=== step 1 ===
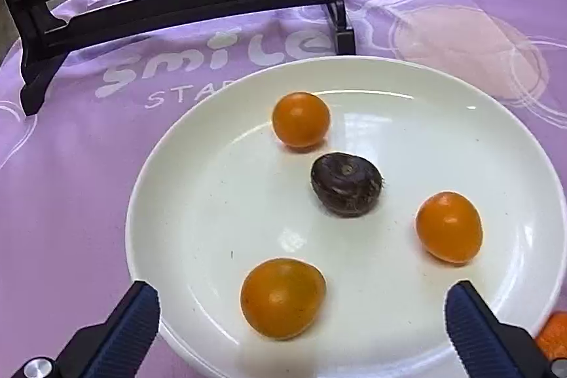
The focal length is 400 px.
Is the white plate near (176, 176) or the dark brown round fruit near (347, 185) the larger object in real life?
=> the white plate
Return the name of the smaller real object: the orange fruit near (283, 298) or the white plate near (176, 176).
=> the orange fruit
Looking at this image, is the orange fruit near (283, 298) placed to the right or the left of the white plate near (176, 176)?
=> right
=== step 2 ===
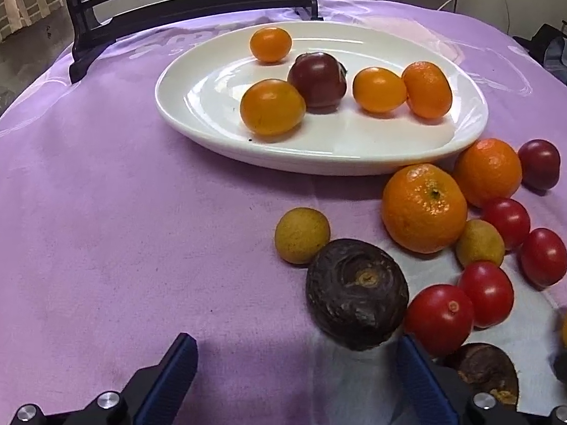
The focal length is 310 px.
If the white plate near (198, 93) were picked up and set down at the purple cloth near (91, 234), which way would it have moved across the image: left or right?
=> left
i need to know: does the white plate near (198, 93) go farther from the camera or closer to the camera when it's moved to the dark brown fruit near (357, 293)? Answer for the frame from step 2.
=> closer
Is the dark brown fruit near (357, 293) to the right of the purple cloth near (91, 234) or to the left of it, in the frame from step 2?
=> right
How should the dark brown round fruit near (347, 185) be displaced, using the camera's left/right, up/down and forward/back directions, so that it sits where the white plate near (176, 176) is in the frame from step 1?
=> left 10.7 centimeters, then up 0.6 centimeters, then forward 2.8 centimeters
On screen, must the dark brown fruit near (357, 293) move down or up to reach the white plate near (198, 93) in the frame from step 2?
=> up
